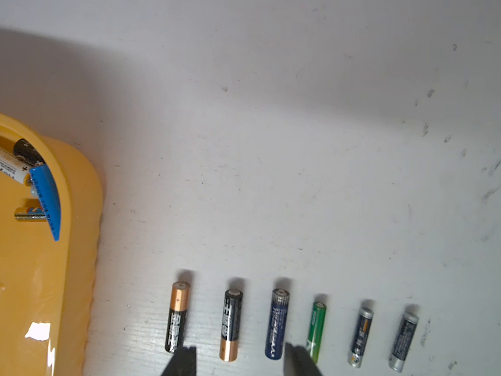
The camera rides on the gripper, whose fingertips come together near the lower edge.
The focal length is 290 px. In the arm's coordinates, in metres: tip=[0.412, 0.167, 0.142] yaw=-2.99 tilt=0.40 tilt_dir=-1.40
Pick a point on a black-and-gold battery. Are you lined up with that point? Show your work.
Black-and-gold battery: pixel (232, 312)
Spot straight below the gripper: (238, 255)
Offset right in the image ≈ -0.005 m
Offset up in the image ≈ -0.037 m
Image right, in the arm's axes = (cos(yaw), sin(yaw)) = (cos(-2.99), sin(-2.99)) = (-0.989, -0.151)
Image up, in the arm's axes = (-sin(yaw), cos(yaw)) = (0.151, -0.989)
Move = offset right * image right + offset up * image up = -0.005 * (-0.989, -0.151) + (-0.037) * (0.151, -0.989) = (-0.001, 0.037) m
Goal = tip + move = (0.412, 0.167) + (-0.001, 0.037) = (0.411, 0.204) m
Distance to move = sqrt((-0.001)^2 + 0.037^2) = 0.037 m
Lined up (within 0.02 m)? 0.037 >= 0.02, so no
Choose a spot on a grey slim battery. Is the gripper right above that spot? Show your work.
Grey slim battery: pixel (407, 328)
Spot straight below the gripper: (238, 255)
Offset right in the image ≈ 0.128 m
Offset up in the image ≈ -0.050 m
Image right, in the arm's axes = (cos(yaw), sin(yaw)) = (cos(-2.99), sin(-2.99)) = (-0.989, -0.151)
Image up, in the arm's axes = (-sin(yaw), cos(yaw)) = (0.151, -0.989)
Move = offset right * image right + offset up * image up = 0.128 * (-0.989, -0.151) + (-0.050) * (0.151, -0.989) = (-0.134, 0.030) m
Goal = tip + move = (0.412, 0.167) + (-0.134, 0.030) = (0.278, 0.197) m
Distance to move = sqrt((-0.134)^2 + 0.030^2) = 0.137 m
Lined up (within 0.02 m)? 0.137 >= 0.02, so no
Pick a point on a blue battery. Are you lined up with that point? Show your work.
Blue battery: pixel (275, 342)
Spot straight below the gripper: (238, 255)
Offset right in the image ≈ 0.027 m
Offset up in the image ≈ -0.059 m
Image right, in the arm's axes = (cos(yaw), sin(yaw)) = (cos(-2.99), sin(-2.99)) = (-0.989, -0.151)
Image up, in the arm's axes = (-sin(yaw), cos(yaw)) = (0.151, -0.989)
Move = offset right * image right + offset up * image up = 0.027 * (-0.989, -0.151) + (-0.059) * (0.151, -0.989) = (-0.036, 0.054) m
Goal = tip + move = (0.412, 0.167) + (-0.036, 0.054) = (0.376, 0.221) m
Distance to move = sqrt((-0.036)^2 + 0.054^2) = 0.065 m
Lined up (within 0.02 m)? 0.065 >= 0.02, so no
